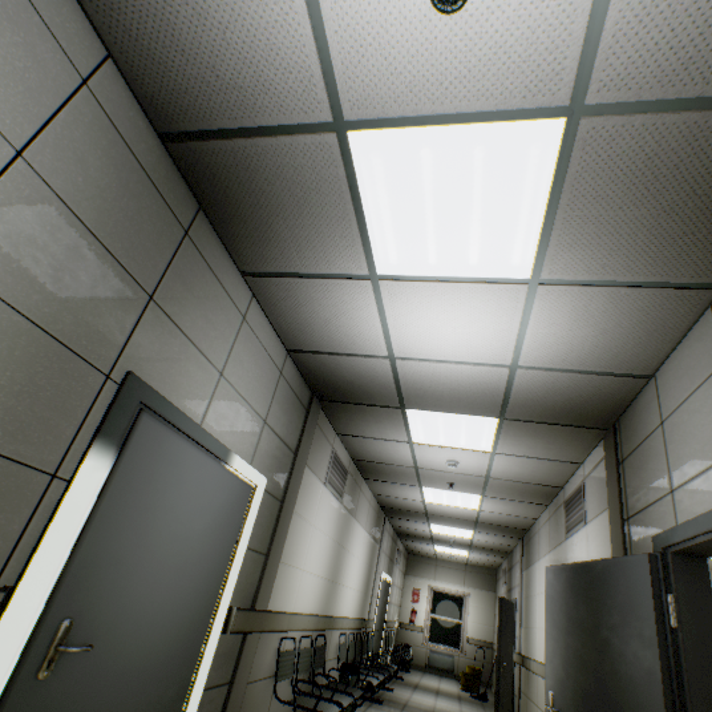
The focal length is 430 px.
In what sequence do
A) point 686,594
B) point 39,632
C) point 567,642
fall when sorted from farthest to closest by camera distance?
point 567,642
point 686,594
point 39,632

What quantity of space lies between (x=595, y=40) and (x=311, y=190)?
4.54ft

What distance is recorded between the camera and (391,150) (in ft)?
6.81

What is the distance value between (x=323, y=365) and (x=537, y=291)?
6.79ft

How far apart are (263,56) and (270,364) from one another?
229 cm

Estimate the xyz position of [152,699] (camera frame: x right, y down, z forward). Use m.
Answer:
(-1.20, 2.04, 2.44)

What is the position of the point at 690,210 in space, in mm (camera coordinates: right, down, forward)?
(1572, -677, 2000)

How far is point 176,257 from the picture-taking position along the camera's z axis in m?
2.48

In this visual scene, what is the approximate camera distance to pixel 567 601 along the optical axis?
134 inches

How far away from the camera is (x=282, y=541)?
4064 millimetres

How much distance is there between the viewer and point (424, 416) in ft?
14.9

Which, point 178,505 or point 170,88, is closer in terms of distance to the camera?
point 170,88

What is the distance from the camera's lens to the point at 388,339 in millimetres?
3463

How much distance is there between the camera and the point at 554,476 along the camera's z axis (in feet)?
17.4

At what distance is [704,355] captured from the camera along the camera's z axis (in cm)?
246

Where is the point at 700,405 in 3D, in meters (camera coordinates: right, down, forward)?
(2.03, 0.30, 2.44)

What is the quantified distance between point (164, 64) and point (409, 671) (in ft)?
47.3

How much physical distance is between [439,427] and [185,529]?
289cm

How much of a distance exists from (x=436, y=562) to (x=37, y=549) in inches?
576

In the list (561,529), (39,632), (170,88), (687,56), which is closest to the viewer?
(687,56)

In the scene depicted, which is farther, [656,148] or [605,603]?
[605,603]

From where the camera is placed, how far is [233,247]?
9.51 ft

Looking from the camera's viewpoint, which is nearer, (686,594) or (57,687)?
(57,687)
